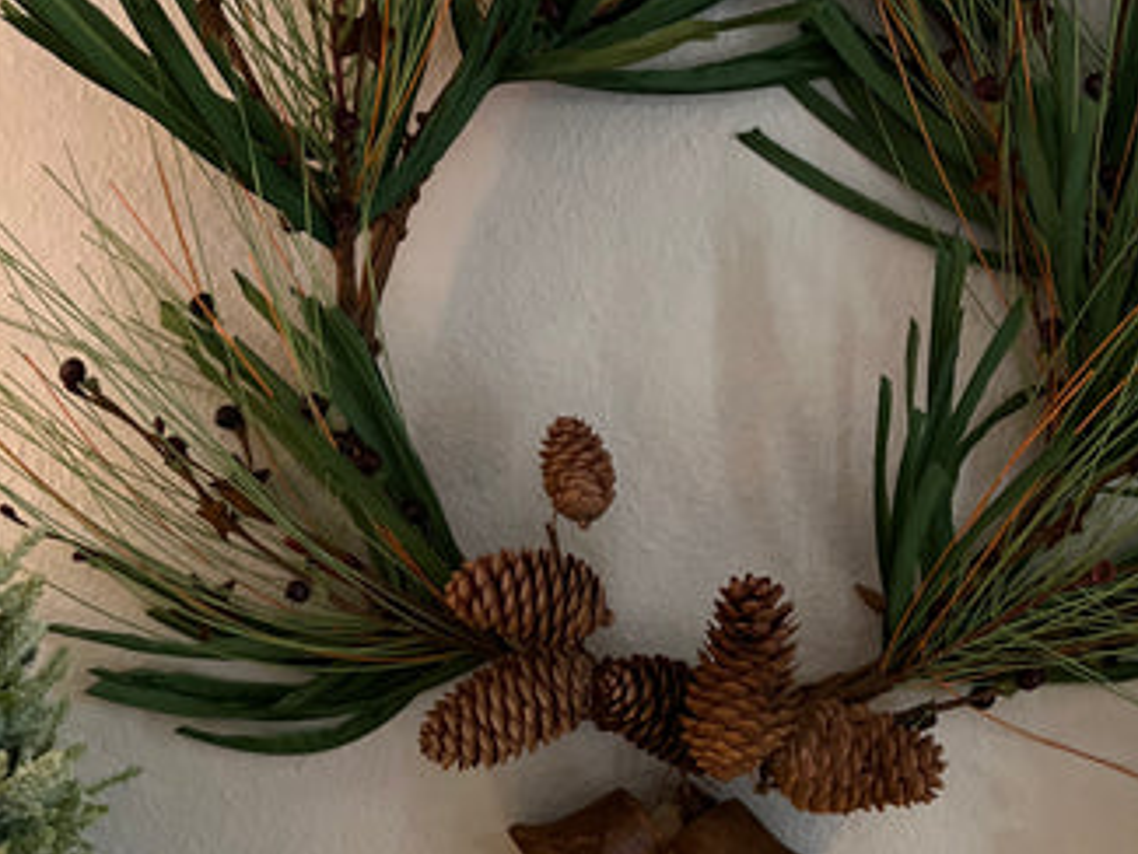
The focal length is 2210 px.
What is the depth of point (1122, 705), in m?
0.82
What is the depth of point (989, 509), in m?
0.79
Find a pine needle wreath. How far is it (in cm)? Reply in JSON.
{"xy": [933, 15], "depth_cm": 81.0}
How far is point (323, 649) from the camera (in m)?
0.79
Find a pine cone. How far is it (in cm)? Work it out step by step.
Location: (744, 680)
Edge pixels: (723, 778), (761, 575)
Span in the image = sqrt((761 - 723)^2 + (778 - 575)^2) = 207 px
Actual span ≈ 7.1 cm
Distance from the camera = focal length * actual span / span in the image = 2210 * 7.1 / 207 = 75.8 cm
